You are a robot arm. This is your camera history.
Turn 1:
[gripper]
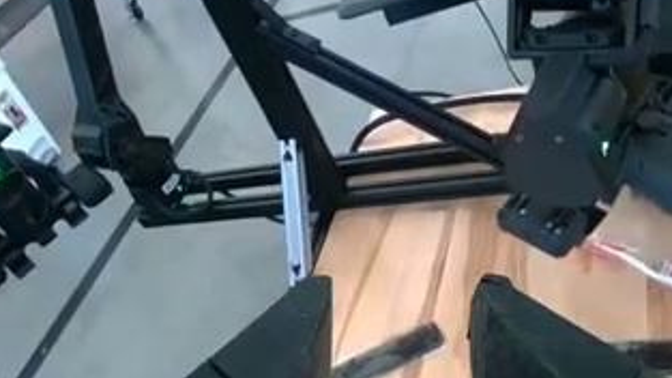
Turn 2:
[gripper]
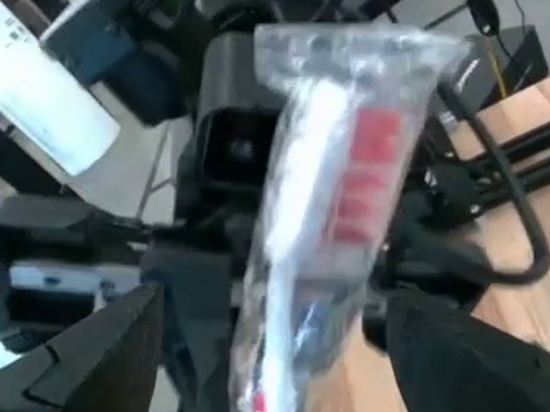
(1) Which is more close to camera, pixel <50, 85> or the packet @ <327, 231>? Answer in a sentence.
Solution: Pretty sure it's the packet @ <327, 231>.
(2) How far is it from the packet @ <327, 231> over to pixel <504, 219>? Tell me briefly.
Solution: Close to 0.53 m.
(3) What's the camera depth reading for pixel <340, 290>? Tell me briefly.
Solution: Approximately 0.11 m.
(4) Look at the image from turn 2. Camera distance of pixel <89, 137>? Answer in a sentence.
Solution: I'd estimate 4.35 m.
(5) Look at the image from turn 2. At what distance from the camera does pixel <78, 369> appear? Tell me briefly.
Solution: About 0.06 m from the camera.
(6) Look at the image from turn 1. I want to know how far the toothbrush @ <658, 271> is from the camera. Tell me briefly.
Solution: Approximately 0.56 m.
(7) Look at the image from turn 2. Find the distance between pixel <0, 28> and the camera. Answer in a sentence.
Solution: Its depth is about 3.83 m.
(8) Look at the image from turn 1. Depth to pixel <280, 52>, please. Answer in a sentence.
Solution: I'd estimate 0.66 m.
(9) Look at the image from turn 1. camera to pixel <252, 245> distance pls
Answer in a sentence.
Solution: The camera is 2.15 m from pixel <252, 245>.
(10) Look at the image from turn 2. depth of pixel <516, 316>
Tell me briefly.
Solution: Close to 0.49 m.
